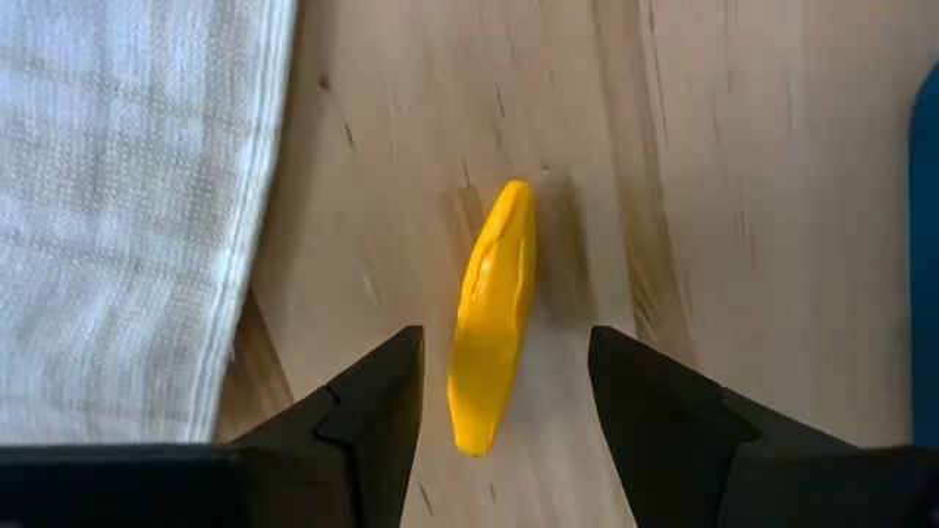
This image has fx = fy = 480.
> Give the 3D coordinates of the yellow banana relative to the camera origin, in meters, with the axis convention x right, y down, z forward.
(0.005, 0.009, 0.104)
